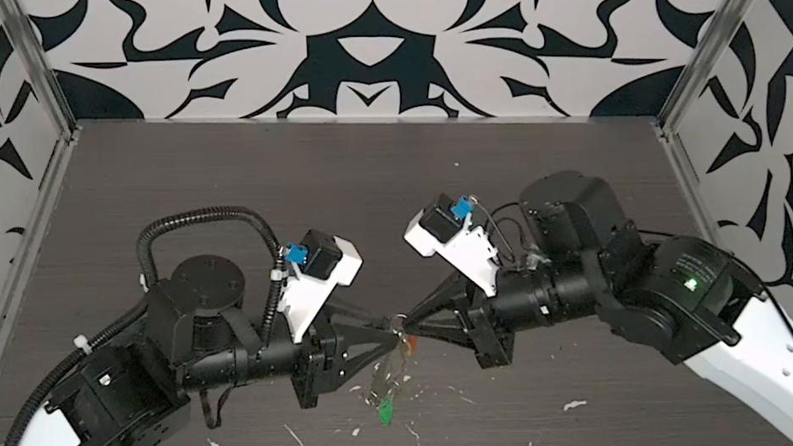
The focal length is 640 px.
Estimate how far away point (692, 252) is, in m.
0.468
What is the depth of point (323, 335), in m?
0.544
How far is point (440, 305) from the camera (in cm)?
57.7
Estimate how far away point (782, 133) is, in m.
0.982
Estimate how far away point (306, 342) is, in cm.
53.5
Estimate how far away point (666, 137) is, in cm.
125.5
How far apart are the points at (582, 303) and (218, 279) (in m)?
0.294
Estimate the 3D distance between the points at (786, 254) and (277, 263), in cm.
84.8
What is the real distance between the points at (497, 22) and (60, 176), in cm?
84.7
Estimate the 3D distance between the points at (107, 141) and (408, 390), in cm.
72.9
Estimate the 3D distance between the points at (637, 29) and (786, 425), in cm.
84.5
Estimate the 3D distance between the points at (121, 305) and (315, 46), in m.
0.738
